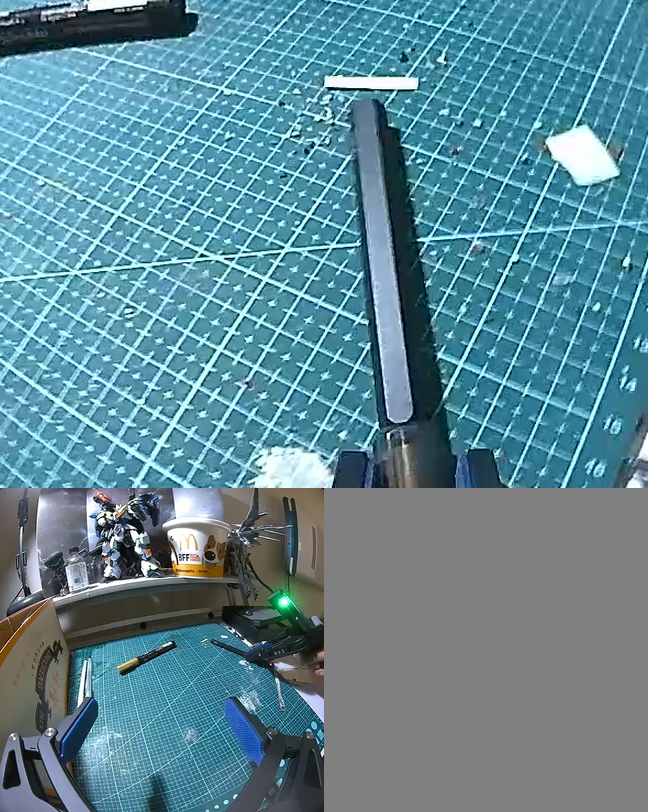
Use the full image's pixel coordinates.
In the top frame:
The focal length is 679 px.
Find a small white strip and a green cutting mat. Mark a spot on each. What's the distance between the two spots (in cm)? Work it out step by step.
Small white strip: at (370, 81), depth ≈ 18.6 cm
Green cutting mat: at (32, 309), depth ≈ 15.7 cm
Offset across the image ≈ 10.8 cm
Depth offset = 18.6 - 15.7 = 2.9 cm
Straight-line distance = √(offset across the image² + depth offset²) = √(10.8² + 2.9²) = 11.2 cm
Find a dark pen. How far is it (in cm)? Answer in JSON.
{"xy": [395, 275], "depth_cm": 14.7}
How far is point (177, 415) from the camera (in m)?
0.141
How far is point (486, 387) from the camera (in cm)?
14.1
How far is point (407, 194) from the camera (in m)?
0.167
